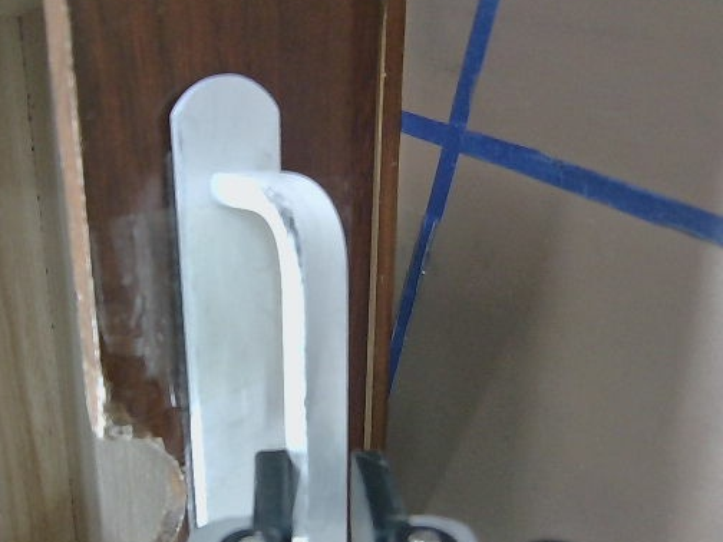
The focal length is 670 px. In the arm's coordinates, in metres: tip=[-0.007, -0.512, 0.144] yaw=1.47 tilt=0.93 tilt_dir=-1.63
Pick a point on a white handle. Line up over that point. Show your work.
White handle: at (300, 352)
Spot straight below the gripper: (638, 365)
Error right in the picture ≈ 0.006 m, after correcting for the viewing angle (in raw pixels, the point is left of the landing spot)
Error up in the picture ≈ 0.036 m
Picture right, in the arm's axes = (cos(yaw), sin(yaw)) = (cos(1.47), sin(1.47)) = (0.101, 0.995)
Picture up, in the arm's axes = (-sin(yaw), cos(yaw)) = (-0.995, 0.101)
Move = error right × picture right + error up × picture up = 0.006 × (0.101, 0.995) + 0.036 × (-0.995, 0.101) = (-0.035, 0.010) m
New position = tip + move = (-0.007, -0.512) + (-0.035, 0.010) = (-0.042, -0.502) m
Distance to move = √((-0.035)² + 0.010²) = 0.036 m
Already lined up (within 0.02 m)? 0.036 ≥ 0.02, so no
